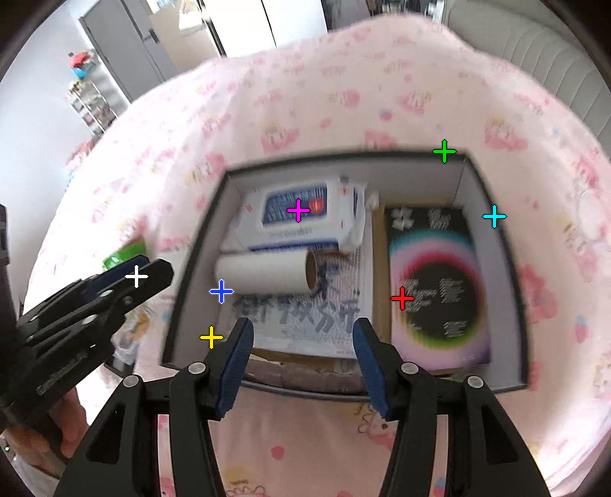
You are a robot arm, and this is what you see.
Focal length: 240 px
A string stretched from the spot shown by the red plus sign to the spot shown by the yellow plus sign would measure 21.2 cm.
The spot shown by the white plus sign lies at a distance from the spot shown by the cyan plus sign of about 29.5 cm.
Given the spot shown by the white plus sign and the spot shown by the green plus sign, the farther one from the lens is the spot shown by the green plus sign.
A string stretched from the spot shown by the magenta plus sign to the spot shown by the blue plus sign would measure 13.4 cm.
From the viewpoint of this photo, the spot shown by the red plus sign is 21.4 cm away.
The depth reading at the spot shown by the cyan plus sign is 16.5 cm.
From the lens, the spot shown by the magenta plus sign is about 25.8 cm away.
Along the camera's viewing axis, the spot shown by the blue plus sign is 27.3 cm out.
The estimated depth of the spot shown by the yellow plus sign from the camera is 24.8 cm.
